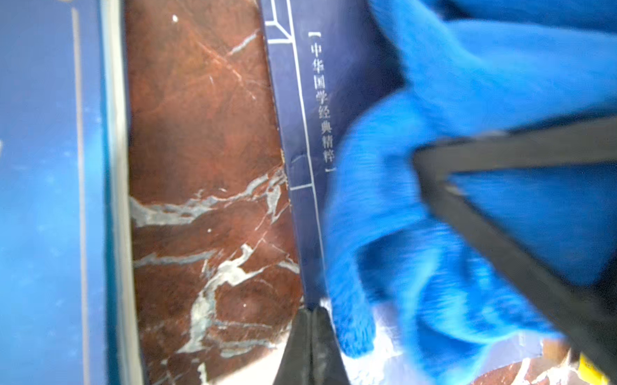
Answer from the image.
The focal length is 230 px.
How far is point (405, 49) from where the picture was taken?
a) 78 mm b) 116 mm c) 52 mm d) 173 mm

a

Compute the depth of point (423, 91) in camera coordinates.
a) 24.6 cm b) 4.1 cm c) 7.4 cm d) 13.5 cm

c

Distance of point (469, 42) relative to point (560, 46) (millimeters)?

22 mm

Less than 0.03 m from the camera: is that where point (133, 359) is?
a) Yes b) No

b

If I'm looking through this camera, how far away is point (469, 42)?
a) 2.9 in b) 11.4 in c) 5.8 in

a

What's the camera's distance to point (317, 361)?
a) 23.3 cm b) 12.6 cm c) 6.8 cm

c

